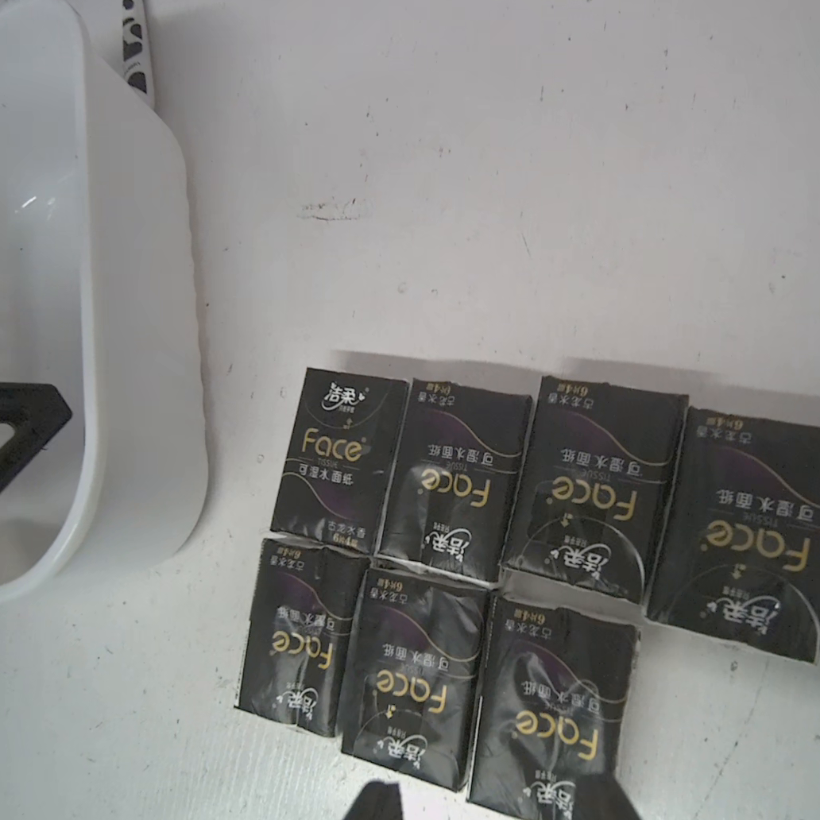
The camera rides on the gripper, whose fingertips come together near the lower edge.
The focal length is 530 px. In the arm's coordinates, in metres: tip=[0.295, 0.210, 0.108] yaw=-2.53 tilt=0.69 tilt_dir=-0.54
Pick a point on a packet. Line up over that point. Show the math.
Packet: at (760, 493)
Spot straight below the gripper: (534, 704)
Error right in the picture ≈ 0.065 m
Error up in the picture ≈ 0.057 m
Picture right, in the arm's axes = (cos(yaw), sin(yaw)) = (cos(-2.53), sin(-2.53)) = (-0.819, -0.574)
Picture up, in the arm's axes = (-sin(yaw), cos(yaw)) = (0.574, -0.819)
Move = error right · picture right + error up · picture up = 0.065 · (-0.819, -0.574) + 0.057 · (0.574, -0.819) = (-0.021, -0.084) m
Target = tip + move = (0.295, 0.210) + (-0.021, -0.084) = (0.274, 0.126) m
Distance to move = √((-0.021)² + (-0.084)²) = 0.087 m
Already lined up (within 0.02 m)? 0.087 ≥ 0.02, so no
